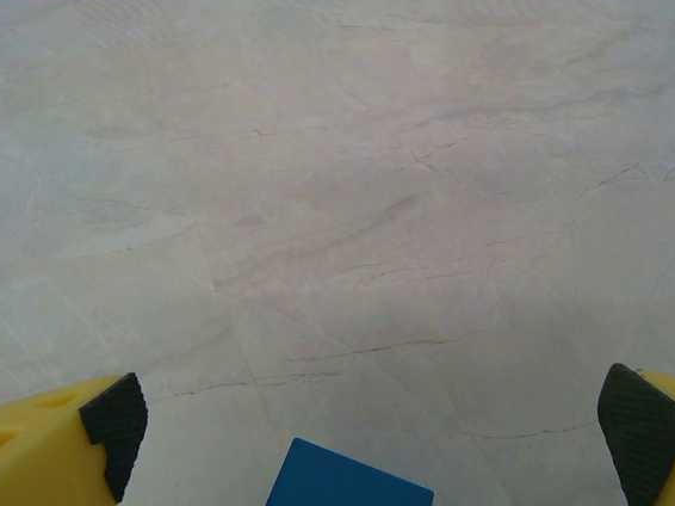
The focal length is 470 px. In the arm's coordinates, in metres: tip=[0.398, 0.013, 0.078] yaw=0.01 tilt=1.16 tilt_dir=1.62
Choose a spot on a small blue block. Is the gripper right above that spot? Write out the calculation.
Small blue block: at (317, 476)
Spot straight below the gripper: (391, 474)
Offset right in the image ≈ -0.017 m
Offset up in the image ≈ -0.006 m
Image right, in the arm's axes = (cos(yaw), sin(yaw)) = (cos(0.01), sin(0.01)) = (1.000, 0.010)
Image up, in the arm's axes = (-sin(yaw), cos(yaw)) = (-0.010, 1.000)
Move = offset right * image right + offset up * image up = -0.017 * (1.000, 0.010) + (-0.006) * (-0.010, 1.000) = (-0.017, -0.006) m
Goal = tip + move = (0.398, 0.013) + (-0.017, -0.006) = (0.381, 0.007) m
Length of the move = sqrt((-0.017)^2 + (-0.006)^2) = 0.018 m
Lined up (within 0.02 m)? 0.018 < 0.02, so yes
